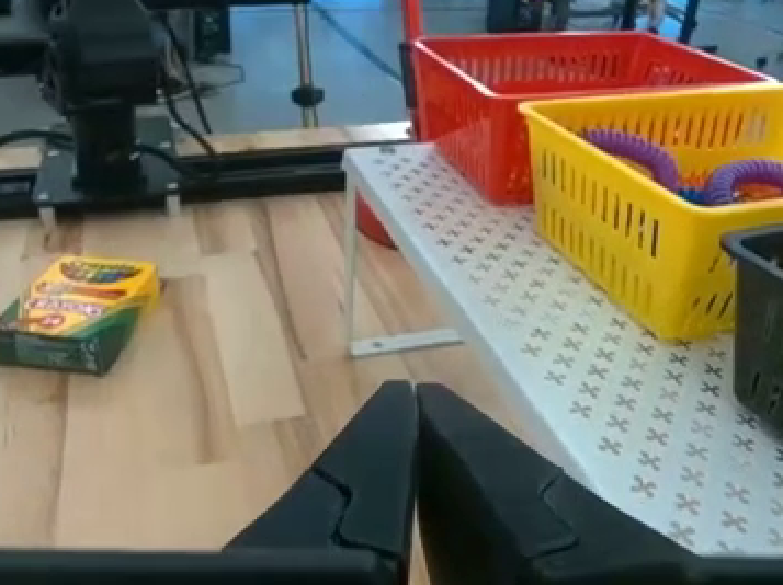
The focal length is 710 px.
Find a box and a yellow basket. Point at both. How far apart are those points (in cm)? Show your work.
Box: pixel (62, 329), depth ≈ 43.4 cm
Yellow basket: pixel (637, 237), depth ≈ 24.1 cm
Offset across the image ≈ 27.9 cm
Depth offset = 43.4 − 24.1 = 19.3 cm
Distance = √(offset across the image² + depth offset²) = √(27.9² + 19.3²) = 33.9 cm
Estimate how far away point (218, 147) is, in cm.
75.5
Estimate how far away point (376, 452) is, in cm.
7.9
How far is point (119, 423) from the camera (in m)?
0.405
